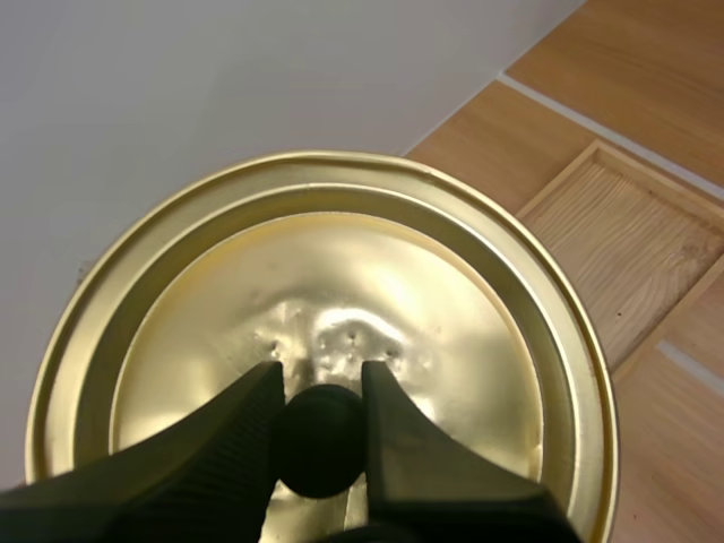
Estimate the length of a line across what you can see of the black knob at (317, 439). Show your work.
True size ≈ 2.8 cm
Edges: (317, 386), (317, 498)
Apparent size = 498 − 386 = 112 px
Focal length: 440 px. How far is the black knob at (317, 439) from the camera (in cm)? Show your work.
Depth = focal length × true size ÷ apparent size = 440 × 2.8 ÷ 112 = 11.0 cm
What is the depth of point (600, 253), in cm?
40.1
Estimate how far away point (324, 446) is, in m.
0.11
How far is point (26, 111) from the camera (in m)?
0.23
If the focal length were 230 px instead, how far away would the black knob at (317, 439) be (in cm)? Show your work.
Depth = focal length × true size ÷ apparent size = 230 × 2.8 ÷ 112 = 5.8 cm
